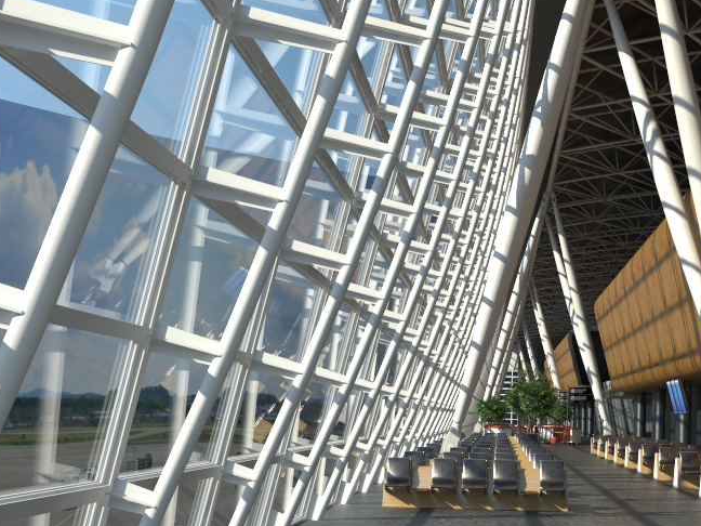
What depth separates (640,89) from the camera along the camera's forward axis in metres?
27.7

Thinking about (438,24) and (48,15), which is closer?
(48,15)

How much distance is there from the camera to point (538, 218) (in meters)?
55.2

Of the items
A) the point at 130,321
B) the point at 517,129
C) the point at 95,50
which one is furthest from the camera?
the point at 517,129

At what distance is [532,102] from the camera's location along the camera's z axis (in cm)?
3910

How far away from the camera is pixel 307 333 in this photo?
463 inches

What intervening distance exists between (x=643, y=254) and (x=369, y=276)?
22.8 metres

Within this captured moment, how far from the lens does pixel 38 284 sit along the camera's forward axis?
12.6 feet

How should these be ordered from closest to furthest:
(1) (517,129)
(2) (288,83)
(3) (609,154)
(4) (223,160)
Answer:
(4) (223,160), (2) (288,83), (1) (517,129), (3) (609,154)

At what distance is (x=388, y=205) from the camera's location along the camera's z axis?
12064 mm

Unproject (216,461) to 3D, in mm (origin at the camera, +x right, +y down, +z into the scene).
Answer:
(-1298, 1908, 9103)

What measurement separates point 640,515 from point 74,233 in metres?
13.7

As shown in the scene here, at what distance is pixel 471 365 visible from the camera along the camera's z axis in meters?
24.0

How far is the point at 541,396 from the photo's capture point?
55.1 meters

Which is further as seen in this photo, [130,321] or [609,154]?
[609,154]

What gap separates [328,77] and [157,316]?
198 cm

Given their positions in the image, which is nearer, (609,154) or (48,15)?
(48,15)

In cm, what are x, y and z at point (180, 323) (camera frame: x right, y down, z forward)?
(-130, 46, 735)

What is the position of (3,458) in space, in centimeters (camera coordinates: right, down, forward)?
(-189, 106, 514)

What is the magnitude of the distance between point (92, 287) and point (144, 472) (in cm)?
209

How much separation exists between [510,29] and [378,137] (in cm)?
574

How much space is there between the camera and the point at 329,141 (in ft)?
31.1

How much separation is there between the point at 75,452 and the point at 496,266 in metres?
18.5
